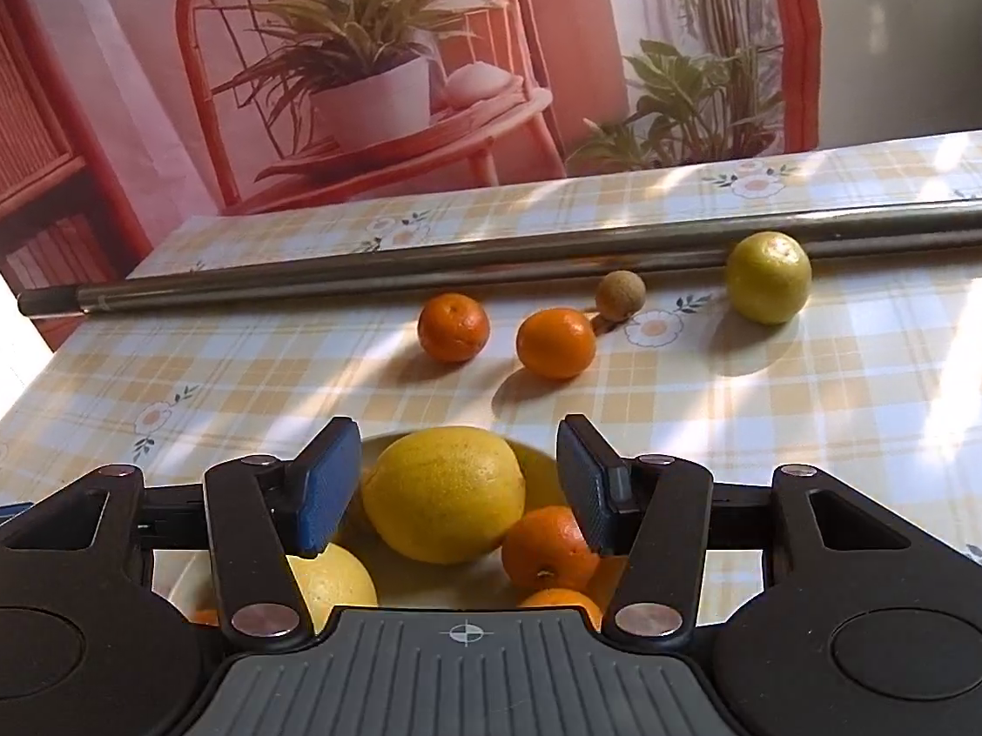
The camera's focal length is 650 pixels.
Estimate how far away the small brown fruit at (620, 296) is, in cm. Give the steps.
True size ~ 2.9 cm
Opposite edges: (620, 270), (620, 324)
Size in the image = 324 - 270 = 54 px
Distance = focal length * true size / size in the image = 650 * 2.9 / 54 = 34.9 cm
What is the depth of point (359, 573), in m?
0.214
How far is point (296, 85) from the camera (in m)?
0.697
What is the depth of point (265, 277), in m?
0.463
